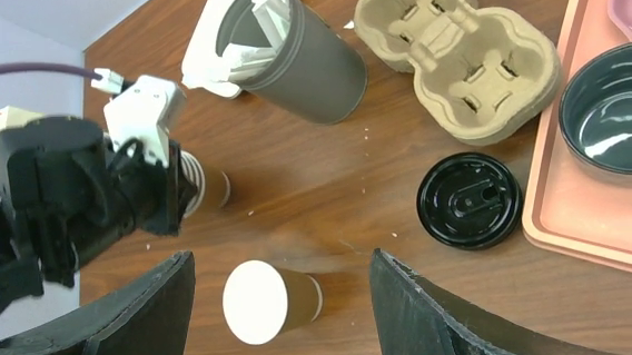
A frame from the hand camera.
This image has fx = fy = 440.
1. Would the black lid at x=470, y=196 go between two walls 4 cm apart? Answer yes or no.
no
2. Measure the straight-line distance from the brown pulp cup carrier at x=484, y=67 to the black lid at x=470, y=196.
12.6 cm
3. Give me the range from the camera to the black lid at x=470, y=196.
41.3 cm
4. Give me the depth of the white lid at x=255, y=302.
47.0 cm
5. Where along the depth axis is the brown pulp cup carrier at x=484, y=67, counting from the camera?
41.9 cm
